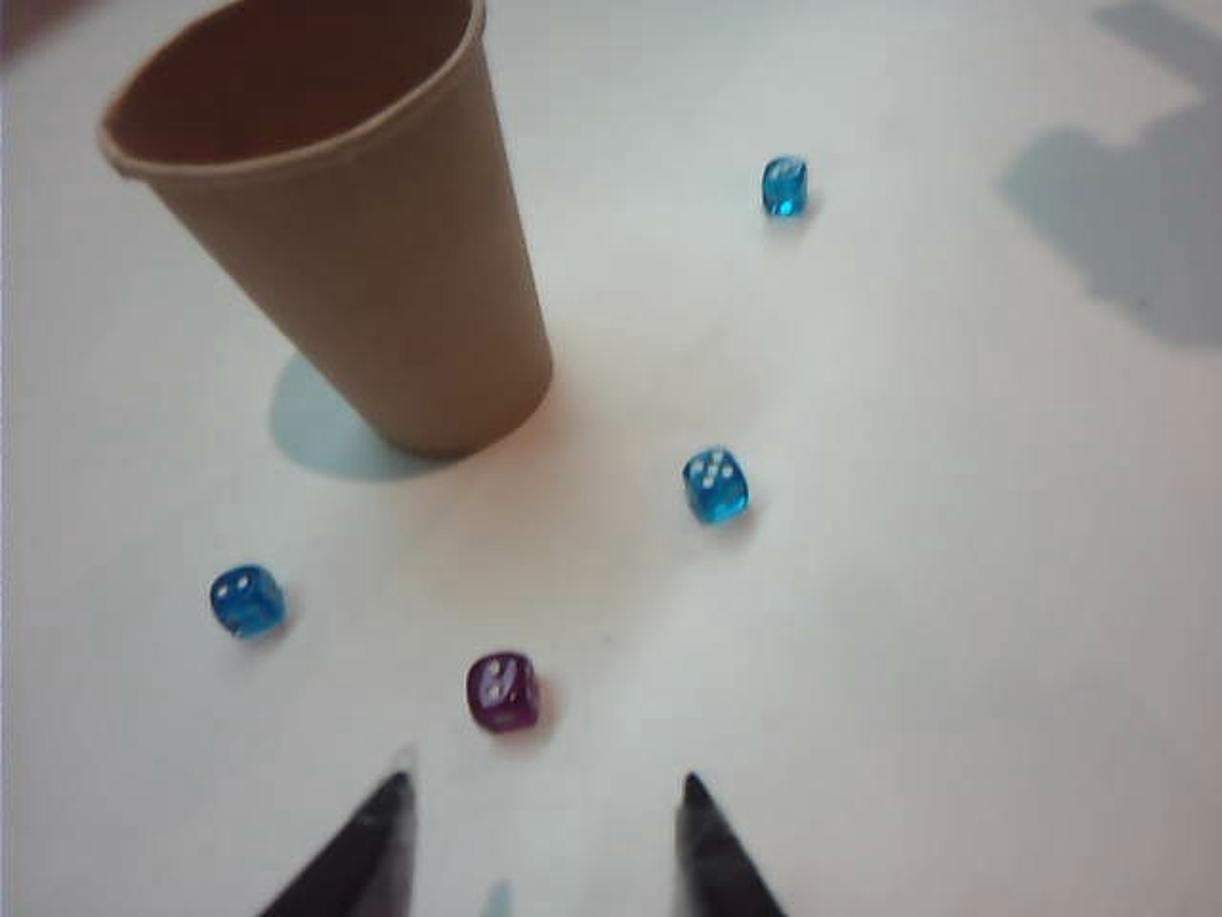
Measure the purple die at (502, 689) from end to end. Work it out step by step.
Physical span ≈ 1.5 cm
Edges: (502, 652), (502, 730)
Apparent span = 730 - 652 = 78 px
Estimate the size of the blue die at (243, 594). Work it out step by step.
Physical span ≈ 1.6 cm
Edges: (231, 569), (262, 632)
Apparent span = sqrt((262 - 231)^2 + (632 - 569)^2) = 70 px
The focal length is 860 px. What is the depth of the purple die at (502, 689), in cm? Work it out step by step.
Depth = focal length * physical span / apparent span = 860 * 1.5 / 78 = 16.5 cm
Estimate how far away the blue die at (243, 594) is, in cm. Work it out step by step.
Depth = focal length * physical span / apparent span = 860 * 1.6 / 70 = 19.7 cm
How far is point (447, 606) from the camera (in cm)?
19.8
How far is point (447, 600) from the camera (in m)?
0.199
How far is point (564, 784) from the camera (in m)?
0.169
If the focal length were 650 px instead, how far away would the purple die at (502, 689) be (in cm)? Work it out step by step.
Depth = focal length * physical span / apparent span = 650 * 1.5 / 78 = 12.5 cm
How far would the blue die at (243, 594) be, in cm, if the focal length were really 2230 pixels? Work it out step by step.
Depth = focal length * physical span / apparent span = 2230 * 1.6 / 70 = 51.0 cm
